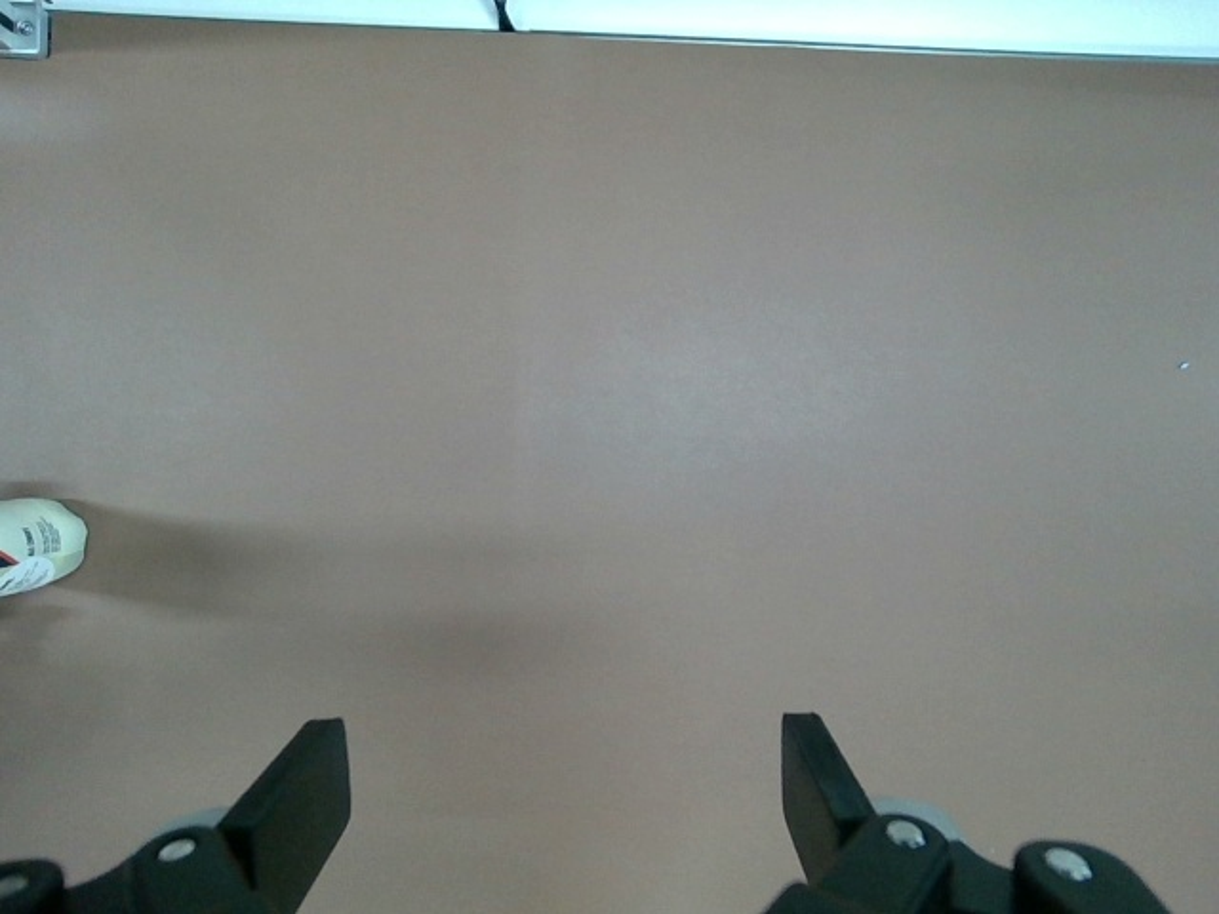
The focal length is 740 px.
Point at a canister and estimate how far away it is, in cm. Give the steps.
Location: (35, 547)
Edge pixels: (43, 499), (43, 585)
Size in the image = 585 − 499 = 86 px
True size ≈ 6.9 cm
Distance from the camera = focal length × true size / size in the image = 740 × 6.9 / 86 = 59.4 cm
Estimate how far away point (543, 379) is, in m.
0.632
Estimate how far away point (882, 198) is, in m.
0.638
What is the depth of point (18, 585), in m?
0.549
